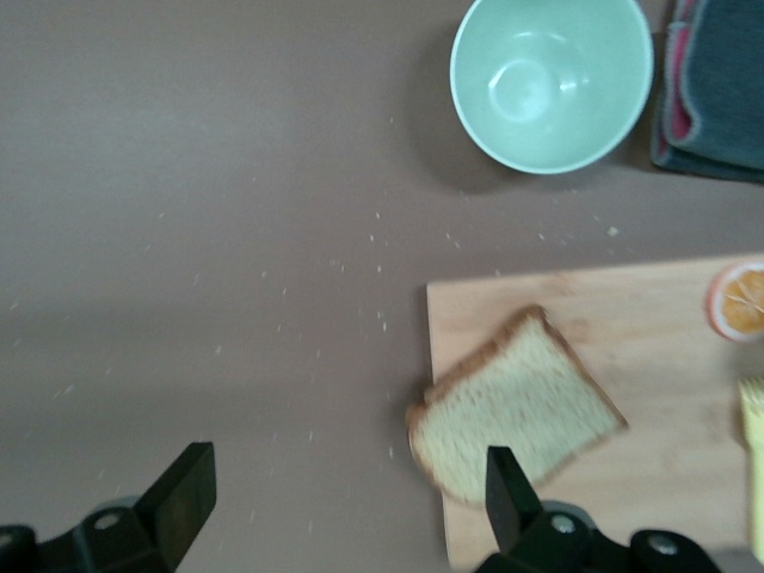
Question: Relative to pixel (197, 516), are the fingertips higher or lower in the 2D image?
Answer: higher

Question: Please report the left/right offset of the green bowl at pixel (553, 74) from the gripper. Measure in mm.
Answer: right 126 mm

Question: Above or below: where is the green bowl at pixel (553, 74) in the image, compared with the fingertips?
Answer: above

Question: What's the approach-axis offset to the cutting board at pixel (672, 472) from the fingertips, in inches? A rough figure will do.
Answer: 7 in

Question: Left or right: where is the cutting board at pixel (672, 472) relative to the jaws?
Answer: right

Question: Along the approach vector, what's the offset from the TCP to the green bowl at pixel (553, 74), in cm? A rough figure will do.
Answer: 17 cm

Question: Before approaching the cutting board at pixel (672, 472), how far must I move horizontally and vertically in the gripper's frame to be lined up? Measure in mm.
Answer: right 240 mm and down 108 mm

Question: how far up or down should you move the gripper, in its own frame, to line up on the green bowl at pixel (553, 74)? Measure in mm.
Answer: up 186 mm

